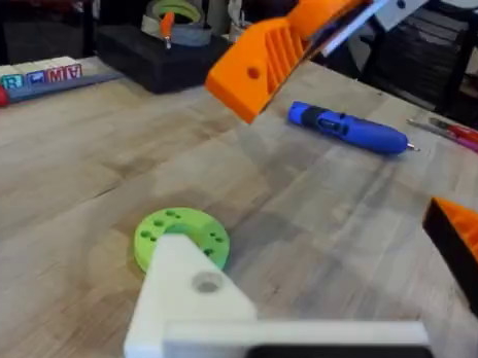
To grasp the blue screwdriver at <366, 134>, the gripper must open about four centimetres.
